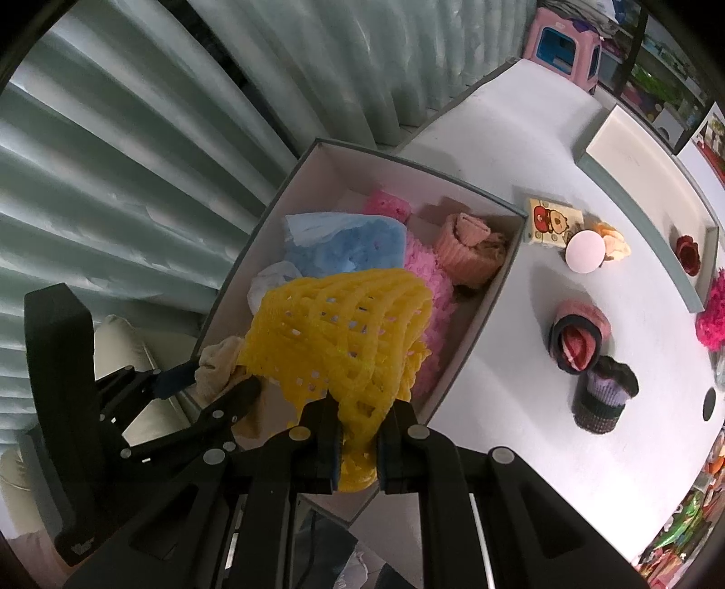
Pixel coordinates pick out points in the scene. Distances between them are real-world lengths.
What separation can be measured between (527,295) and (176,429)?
0.720m

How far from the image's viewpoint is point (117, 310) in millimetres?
621

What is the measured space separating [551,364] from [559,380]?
21mm

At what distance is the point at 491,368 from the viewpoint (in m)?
0.254

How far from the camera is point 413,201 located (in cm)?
26.4

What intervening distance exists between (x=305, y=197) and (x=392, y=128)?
791 millimetres

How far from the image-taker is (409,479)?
0.064m

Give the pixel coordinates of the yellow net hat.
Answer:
(335, 335)

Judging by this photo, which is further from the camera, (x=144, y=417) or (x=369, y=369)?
(x=144, y=417)

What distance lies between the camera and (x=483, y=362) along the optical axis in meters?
0.258

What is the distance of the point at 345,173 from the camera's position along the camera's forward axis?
278 mm

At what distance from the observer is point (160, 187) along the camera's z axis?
50.1 cm

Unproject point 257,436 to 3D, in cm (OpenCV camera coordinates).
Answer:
(-7.4, 9.6, 18.6)

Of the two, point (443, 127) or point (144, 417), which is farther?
point (144, 417)

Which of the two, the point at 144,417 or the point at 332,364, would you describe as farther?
the point at 144,417

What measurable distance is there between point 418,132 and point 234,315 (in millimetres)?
325

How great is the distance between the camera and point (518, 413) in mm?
238

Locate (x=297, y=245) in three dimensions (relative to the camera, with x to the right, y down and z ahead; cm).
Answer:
(-4.2, -4.8, 20.0)
